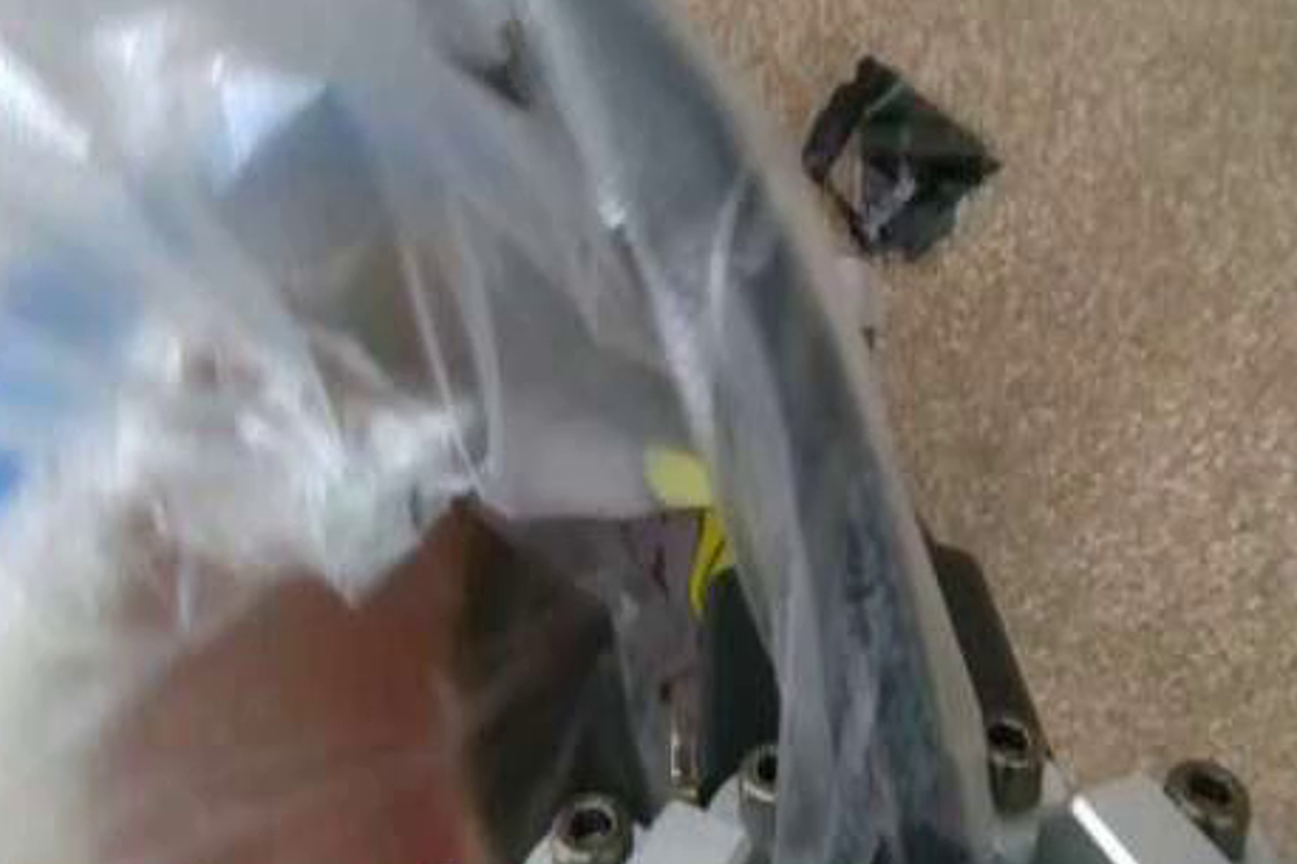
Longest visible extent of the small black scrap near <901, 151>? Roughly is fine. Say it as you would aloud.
six centimetres
